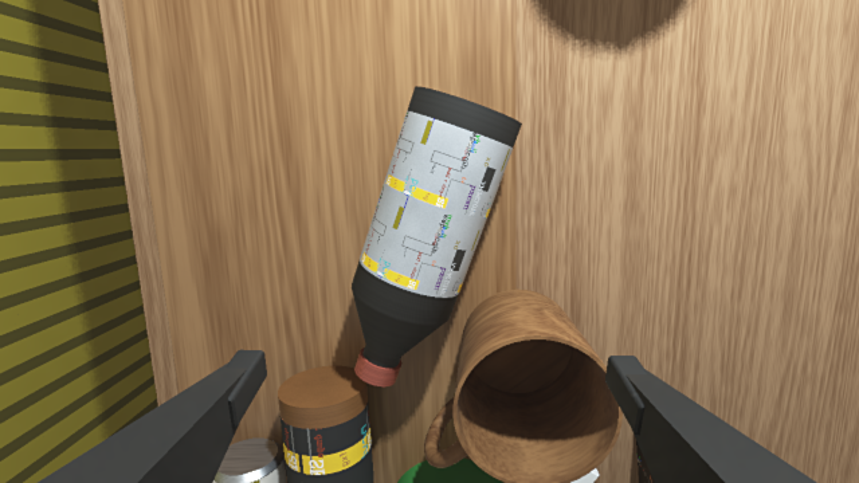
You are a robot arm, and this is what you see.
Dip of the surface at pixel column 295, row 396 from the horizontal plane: 90°
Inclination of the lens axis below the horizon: 78°
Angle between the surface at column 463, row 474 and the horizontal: 90°
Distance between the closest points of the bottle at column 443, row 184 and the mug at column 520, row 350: 0.016 metres
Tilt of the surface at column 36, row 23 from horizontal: 90°
